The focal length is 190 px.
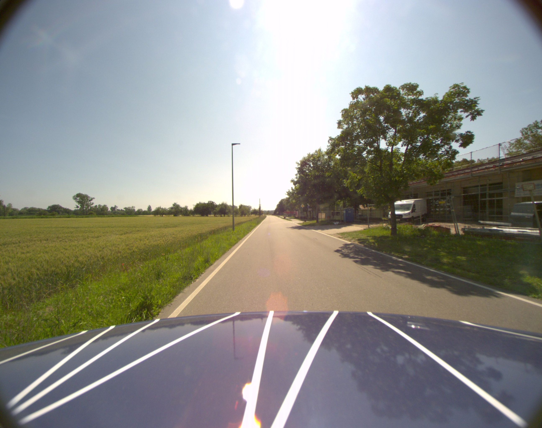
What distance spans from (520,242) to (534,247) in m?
0.63

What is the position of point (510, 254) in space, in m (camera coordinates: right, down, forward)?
(7.38, 1.20, 5.88)

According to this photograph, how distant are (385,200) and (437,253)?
13.5ft

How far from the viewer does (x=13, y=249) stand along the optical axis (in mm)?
7794

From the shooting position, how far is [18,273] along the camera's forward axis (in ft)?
13.7

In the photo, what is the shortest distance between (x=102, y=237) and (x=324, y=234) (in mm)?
15141

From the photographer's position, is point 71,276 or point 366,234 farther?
point 366,234

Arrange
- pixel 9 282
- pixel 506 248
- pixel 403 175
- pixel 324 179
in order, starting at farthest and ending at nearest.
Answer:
pixel 324 179 > pixel 403 175 > pixel 506 248 > pixel 9 282

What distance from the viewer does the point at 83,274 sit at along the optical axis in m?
4.68

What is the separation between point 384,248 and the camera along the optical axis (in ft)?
29.7

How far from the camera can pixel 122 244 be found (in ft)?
26.9

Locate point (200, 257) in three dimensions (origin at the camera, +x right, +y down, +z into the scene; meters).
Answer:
(-2.68, 1.56, 7.16)

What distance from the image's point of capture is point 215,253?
24.7 feet

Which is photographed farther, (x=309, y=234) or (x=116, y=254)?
(x=309, y=234)

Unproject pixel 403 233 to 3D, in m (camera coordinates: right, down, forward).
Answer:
(7.68, 1.04, 11.14)

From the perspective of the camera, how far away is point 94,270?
4.80 m

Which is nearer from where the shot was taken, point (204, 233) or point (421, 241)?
point (421, 241)

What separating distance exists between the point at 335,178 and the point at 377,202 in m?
19.6

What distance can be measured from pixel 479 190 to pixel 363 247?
15505 millimetres

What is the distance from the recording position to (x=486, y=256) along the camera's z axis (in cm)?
601

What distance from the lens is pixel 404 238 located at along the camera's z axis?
33.0ft

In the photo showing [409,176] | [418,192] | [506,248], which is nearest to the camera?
[506,248]

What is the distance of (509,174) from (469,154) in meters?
3.23
